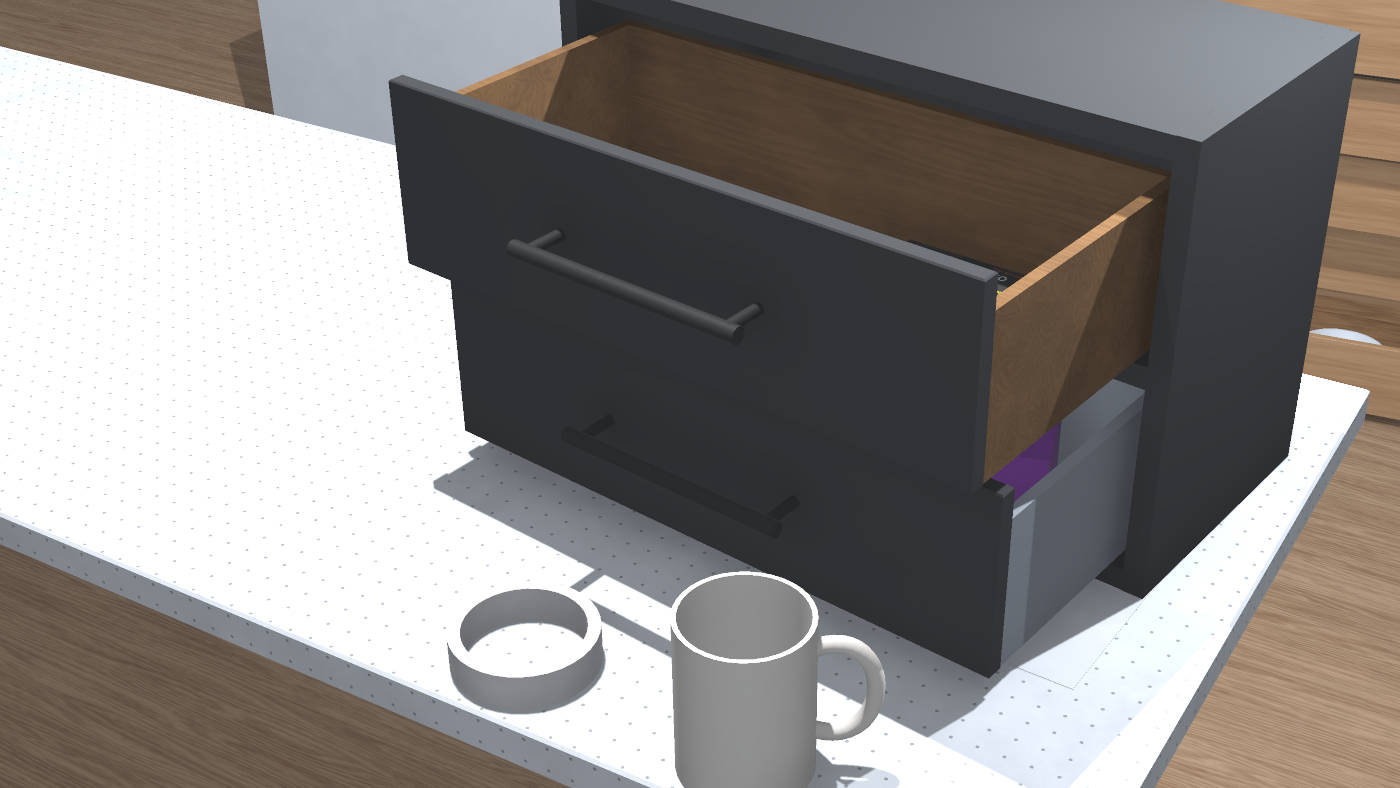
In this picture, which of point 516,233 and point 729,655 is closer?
point 729,655

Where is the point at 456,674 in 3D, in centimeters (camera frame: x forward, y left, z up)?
(110.2, 14.3, -16.4)

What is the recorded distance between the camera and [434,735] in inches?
92.50

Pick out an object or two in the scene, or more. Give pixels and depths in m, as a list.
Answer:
- mug [760,697]: 0.973 m

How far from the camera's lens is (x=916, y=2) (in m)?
1.20

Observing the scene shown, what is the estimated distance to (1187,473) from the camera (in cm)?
115.6

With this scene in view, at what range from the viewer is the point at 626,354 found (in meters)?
1.17

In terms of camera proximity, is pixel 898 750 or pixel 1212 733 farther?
pixel 1212 733

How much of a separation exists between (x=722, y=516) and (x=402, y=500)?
239mm

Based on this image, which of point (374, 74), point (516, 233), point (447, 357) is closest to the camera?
point (516, 233)

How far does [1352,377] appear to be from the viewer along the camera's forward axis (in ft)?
9.51

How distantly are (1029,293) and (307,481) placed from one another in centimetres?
56.4

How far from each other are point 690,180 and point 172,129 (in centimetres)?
96.8

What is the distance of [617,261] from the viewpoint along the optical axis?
1.08 metres

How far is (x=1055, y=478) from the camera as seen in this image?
106.9 centimetres

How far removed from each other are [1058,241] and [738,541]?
0.883ft

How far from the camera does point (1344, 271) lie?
2.96 metres

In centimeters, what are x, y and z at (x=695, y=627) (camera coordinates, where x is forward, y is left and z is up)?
(103.0, 0.2, -12.8)
